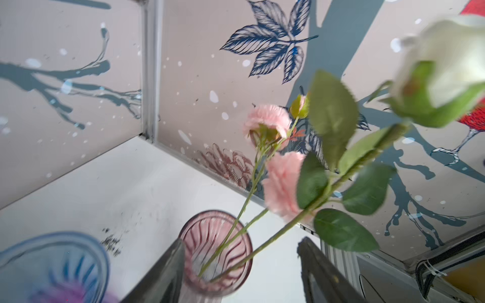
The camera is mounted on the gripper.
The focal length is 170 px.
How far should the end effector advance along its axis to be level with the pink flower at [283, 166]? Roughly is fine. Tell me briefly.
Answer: Close to 0.09 m.
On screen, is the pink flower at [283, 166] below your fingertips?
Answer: No.
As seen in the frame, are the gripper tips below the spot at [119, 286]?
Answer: No.
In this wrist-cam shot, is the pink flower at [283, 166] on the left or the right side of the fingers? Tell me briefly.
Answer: Right, that's it.
